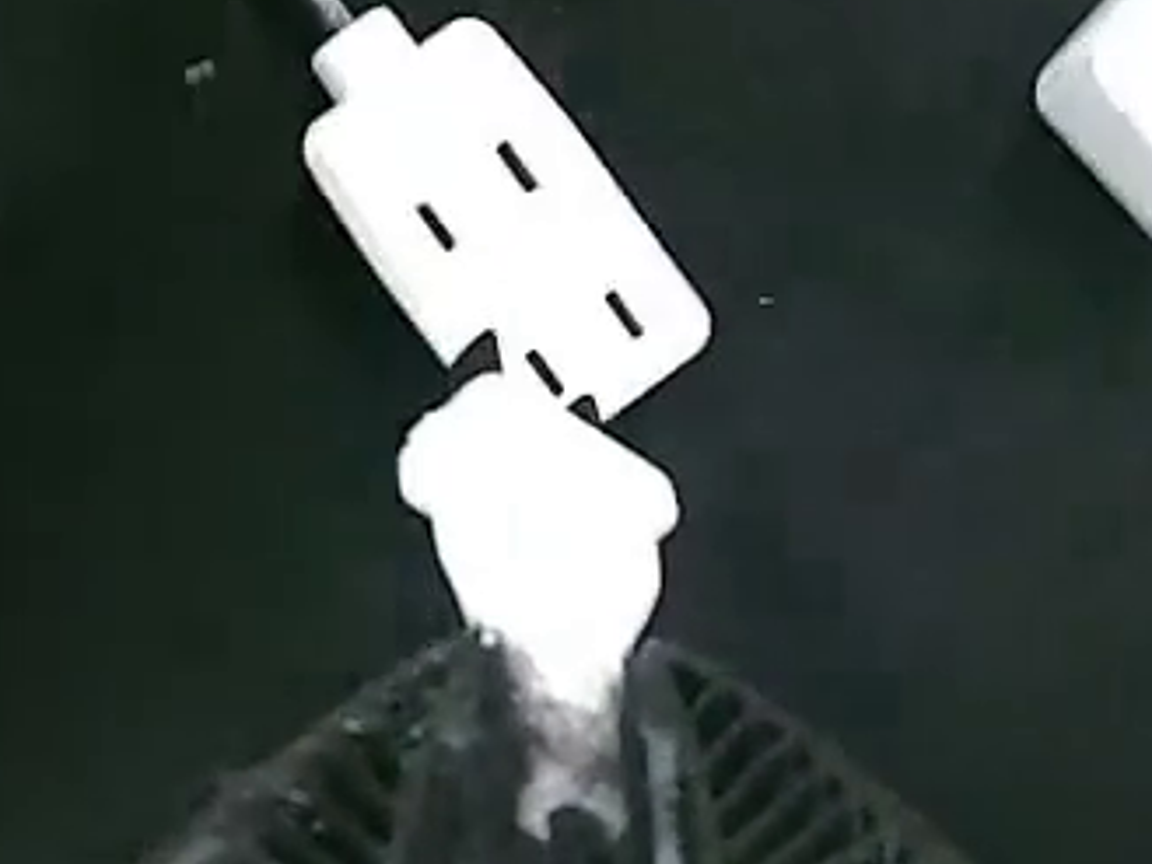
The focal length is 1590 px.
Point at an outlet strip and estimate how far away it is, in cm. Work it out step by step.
Pixel: (509, 222)
Opposite edges: (351, 27), (626, 407)
Span in pixels = sqrt((626 - 351)^2 + (407 - 27)^2) = 469 px
Actual span: about 5.7 cm
Depth = focal length * actual span / span in pixels = 1590 * 5.7 / 469 = 19.3 cm
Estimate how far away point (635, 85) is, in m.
0.209
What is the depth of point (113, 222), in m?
0.199
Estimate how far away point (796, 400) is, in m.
0.217
